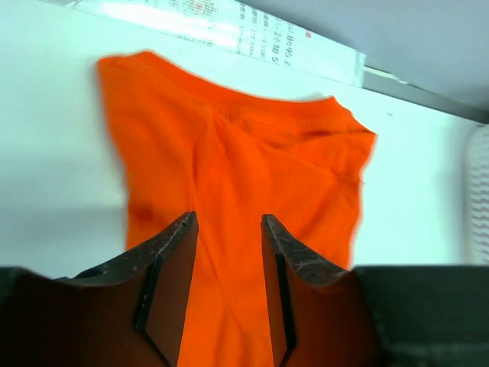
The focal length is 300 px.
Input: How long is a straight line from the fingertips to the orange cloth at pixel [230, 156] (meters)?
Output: 0.108 meters
